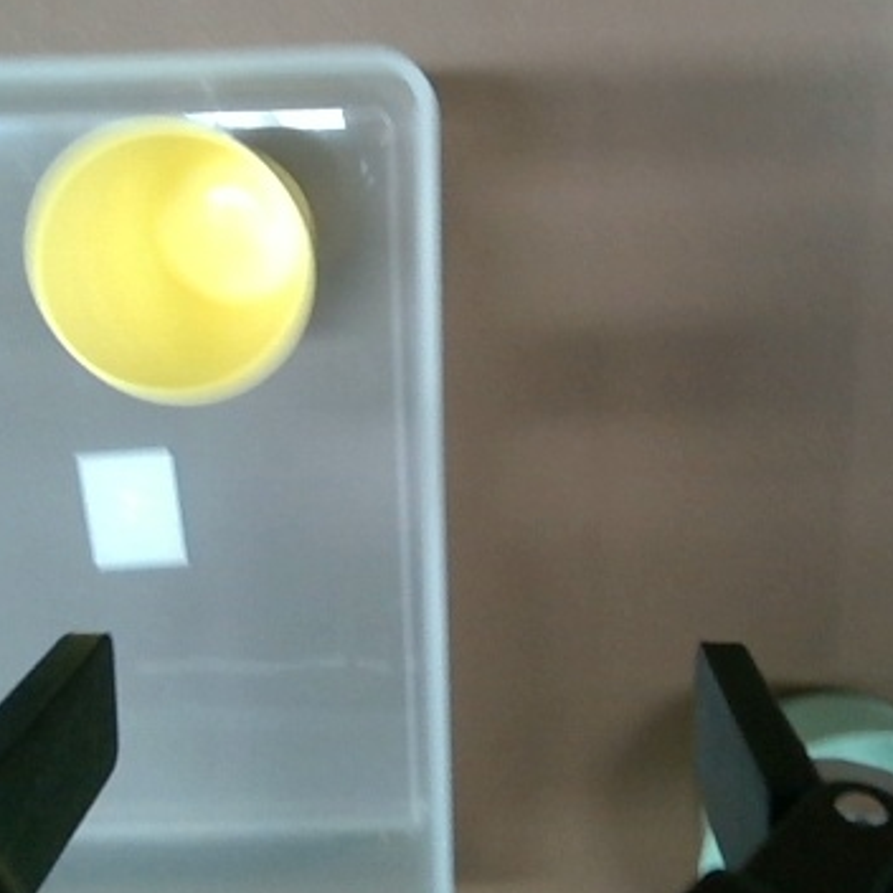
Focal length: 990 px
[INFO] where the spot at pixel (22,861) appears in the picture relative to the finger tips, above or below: below
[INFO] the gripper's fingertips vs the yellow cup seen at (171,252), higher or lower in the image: lower
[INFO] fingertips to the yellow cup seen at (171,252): 226 mm
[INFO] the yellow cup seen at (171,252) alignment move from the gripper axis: left 96 mm, then up 72 mm
